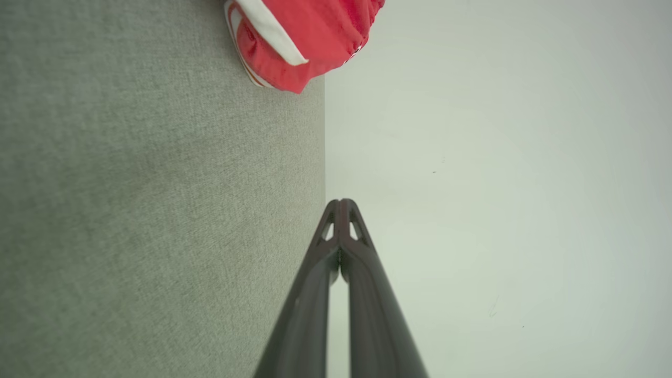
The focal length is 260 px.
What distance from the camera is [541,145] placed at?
1.433 ft

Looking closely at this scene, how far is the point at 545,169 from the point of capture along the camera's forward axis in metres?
0.446

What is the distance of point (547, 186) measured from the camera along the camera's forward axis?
0.454 metres
